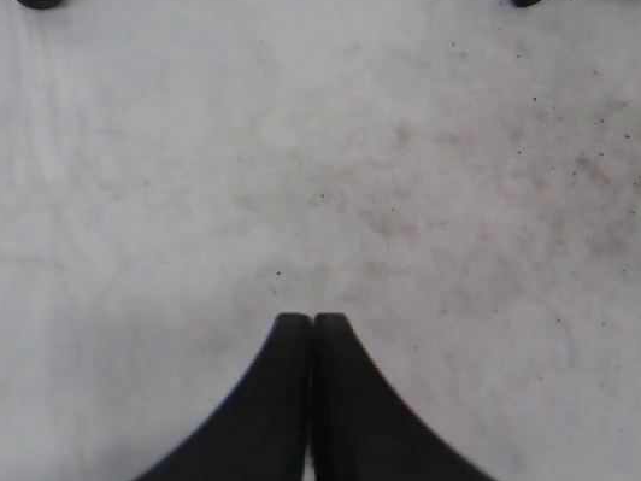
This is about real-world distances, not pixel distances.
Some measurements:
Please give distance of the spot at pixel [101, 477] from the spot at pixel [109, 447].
Approx. 9 mm.

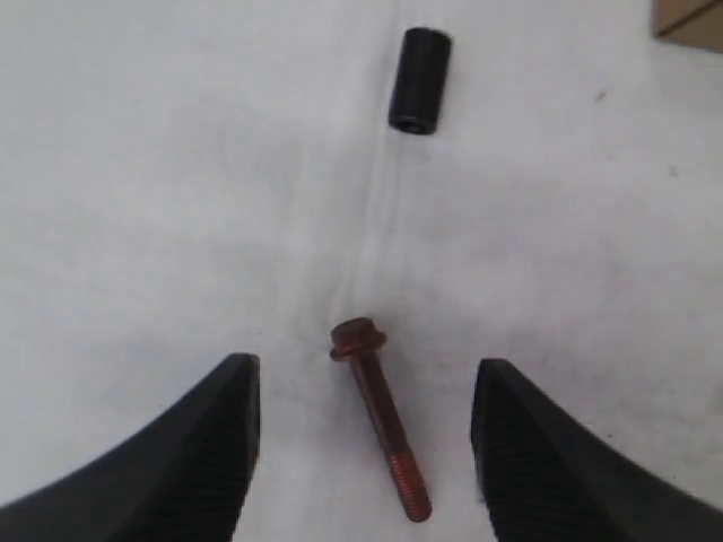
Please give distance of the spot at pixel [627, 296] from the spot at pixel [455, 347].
Approx. 73 mm.

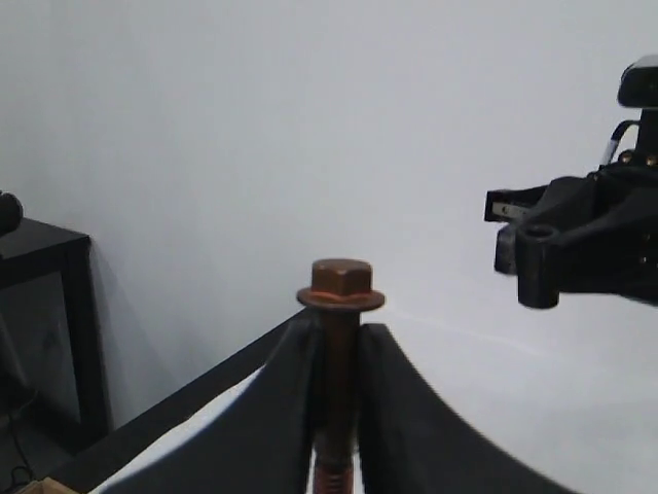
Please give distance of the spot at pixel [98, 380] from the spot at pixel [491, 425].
Approx. 1151 mm.

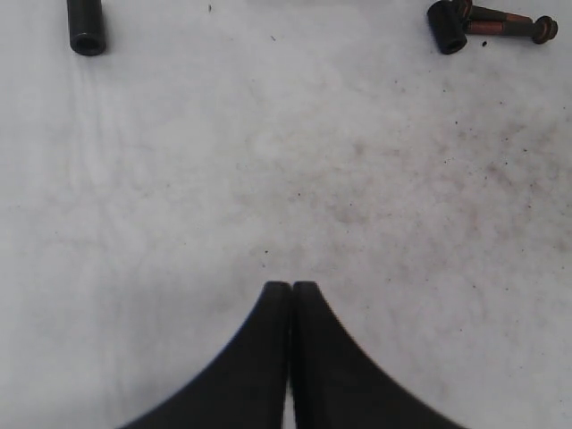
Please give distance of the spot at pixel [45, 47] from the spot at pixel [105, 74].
Approx. 33 mm.

